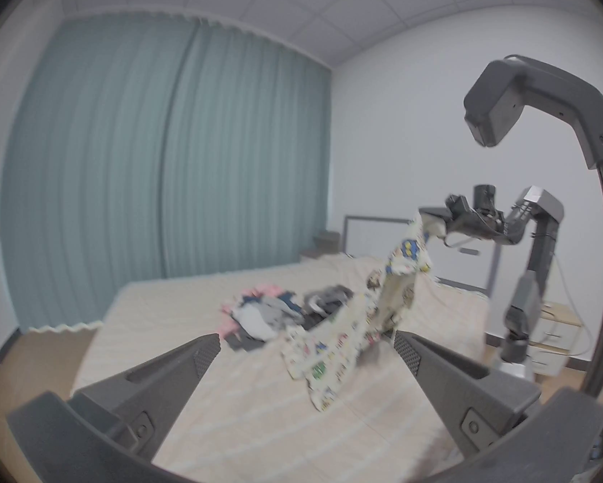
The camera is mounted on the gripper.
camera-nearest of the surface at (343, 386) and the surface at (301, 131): the surface at (343, 386)
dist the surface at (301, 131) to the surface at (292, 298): 1.80 meters
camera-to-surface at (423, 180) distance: 1.31 meters
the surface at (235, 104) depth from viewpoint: 1.42 meters
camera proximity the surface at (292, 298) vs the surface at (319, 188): the surface at (292, 298)
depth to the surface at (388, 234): 1.58 meters
